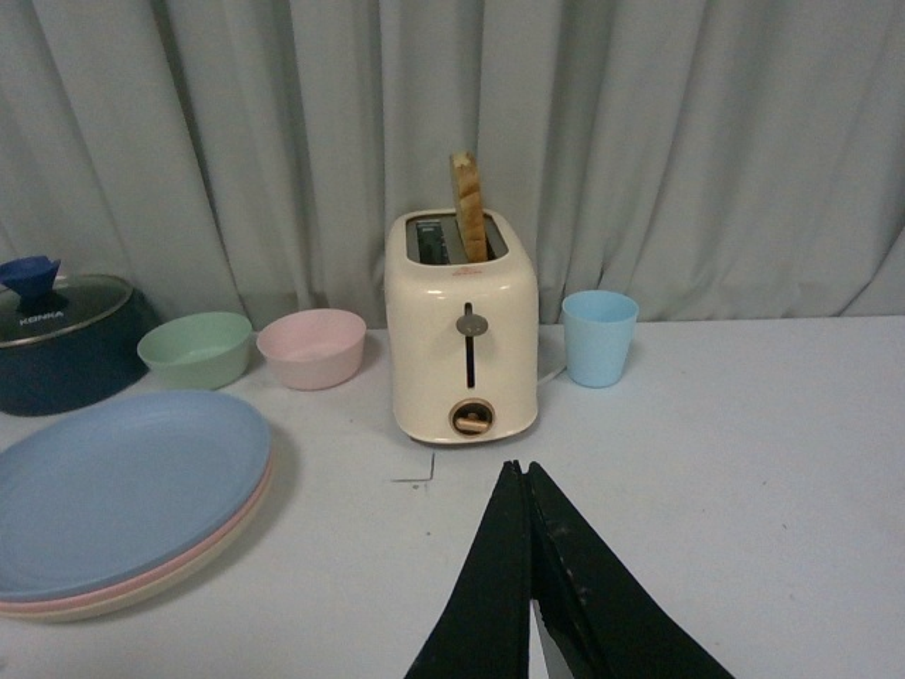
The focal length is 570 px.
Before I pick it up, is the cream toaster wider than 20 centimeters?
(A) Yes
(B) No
B
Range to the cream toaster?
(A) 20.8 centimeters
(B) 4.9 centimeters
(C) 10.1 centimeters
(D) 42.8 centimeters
D
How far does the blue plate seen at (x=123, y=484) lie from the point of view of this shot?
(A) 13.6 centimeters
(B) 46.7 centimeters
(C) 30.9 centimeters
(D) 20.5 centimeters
B
